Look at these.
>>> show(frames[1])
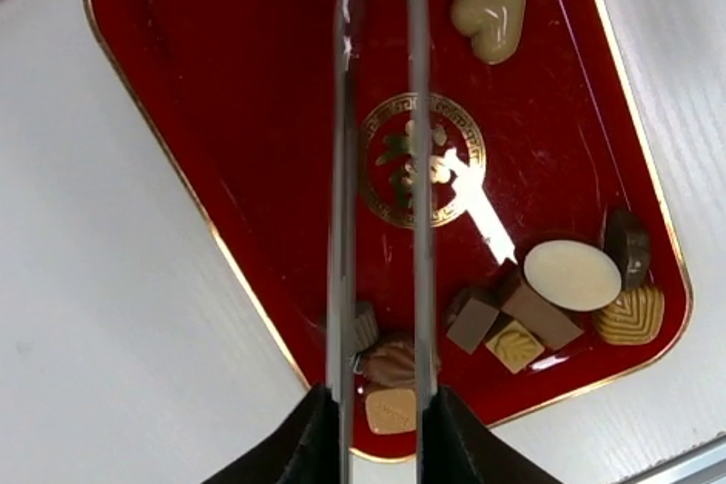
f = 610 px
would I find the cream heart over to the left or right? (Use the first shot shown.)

right

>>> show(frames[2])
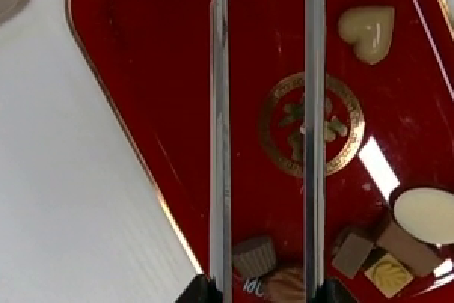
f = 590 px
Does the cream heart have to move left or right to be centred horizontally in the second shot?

left

